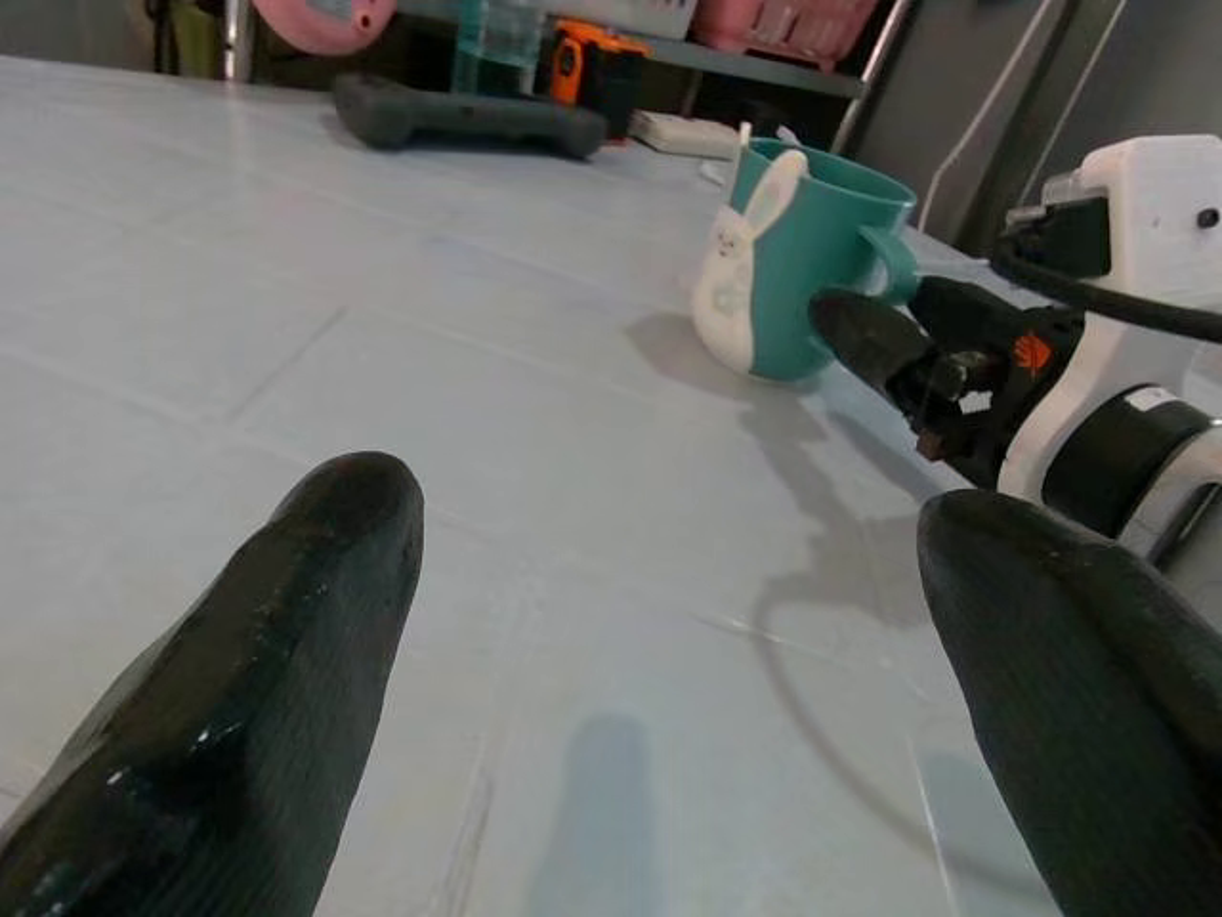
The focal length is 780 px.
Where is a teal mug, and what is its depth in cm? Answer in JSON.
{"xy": [812, 220], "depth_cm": 31.8}
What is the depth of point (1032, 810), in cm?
7.7
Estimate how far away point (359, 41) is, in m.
0.565
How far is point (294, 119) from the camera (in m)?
0.536
